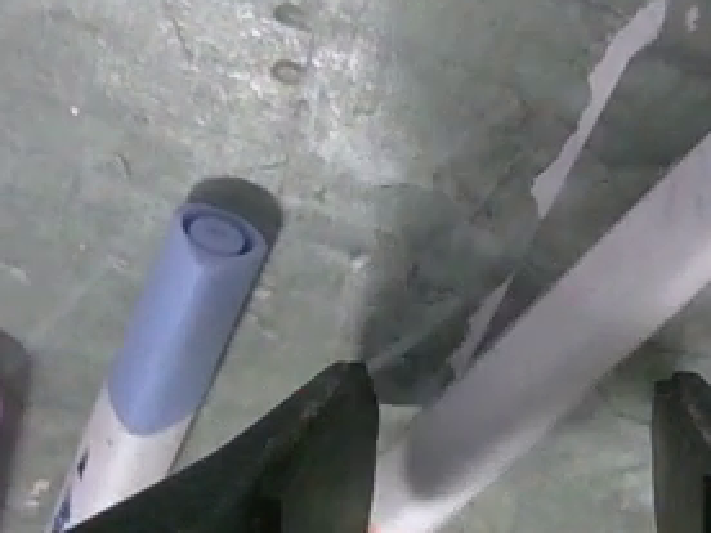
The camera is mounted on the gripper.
I'd like the distance from the camera to the spot at pixel (282, 117). 0.139 metres
How far away from the viewer does the spot at pixel (470, 513) sit? 0.166 metres
The spot at pixel (392, 140) from the spot at pixel (557, 16), distance? 0.026 metres
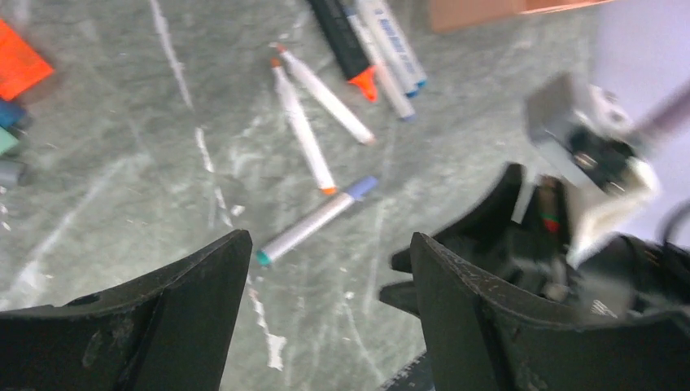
I'd like the distance from the camera to the spot at pixel (268, 354). 0.296 metres
How far away from the viewer does the spot at pixel (532, 22) sit? 0.425 metres
The spot at pixel (170, 66) from the spot at pixel (198, 125), distance? 0.039 metres
